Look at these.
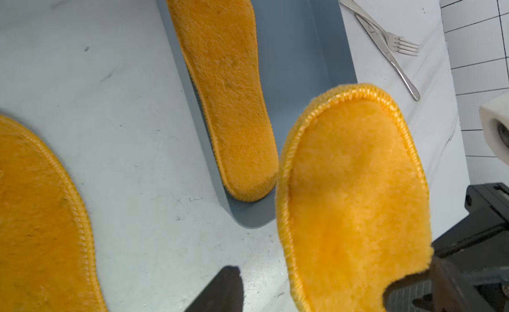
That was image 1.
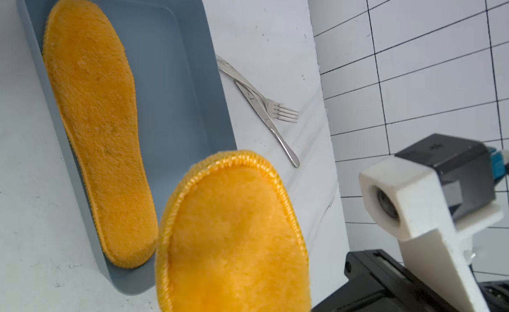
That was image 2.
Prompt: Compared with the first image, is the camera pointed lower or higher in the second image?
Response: higher

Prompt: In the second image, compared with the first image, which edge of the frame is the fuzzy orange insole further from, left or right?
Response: right

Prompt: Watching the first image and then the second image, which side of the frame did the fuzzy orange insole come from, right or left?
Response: right

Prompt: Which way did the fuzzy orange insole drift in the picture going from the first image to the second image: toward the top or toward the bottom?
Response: toward the bottom

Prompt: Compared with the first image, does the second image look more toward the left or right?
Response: right

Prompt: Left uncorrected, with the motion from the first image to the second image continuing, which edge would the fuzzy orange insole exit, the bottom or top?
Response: bottom

